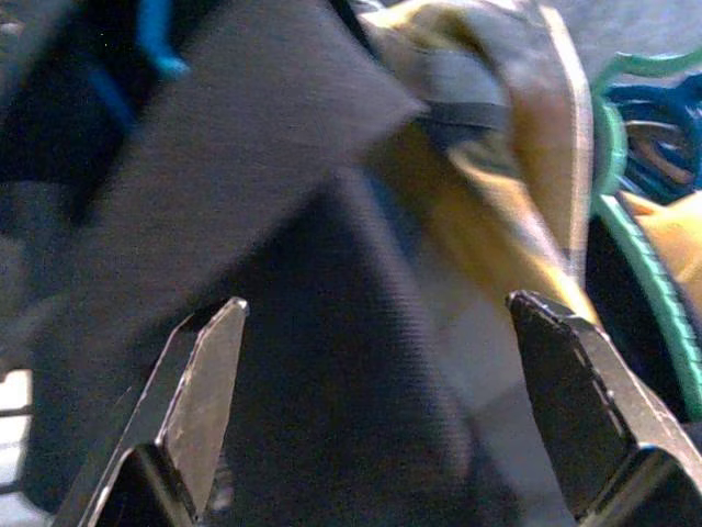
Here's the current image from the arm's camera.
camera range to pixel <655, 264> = 0.206 metres.
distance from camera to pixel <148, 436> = 0.064 metres.
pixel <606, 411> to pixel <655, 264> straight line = 0.172 metres.
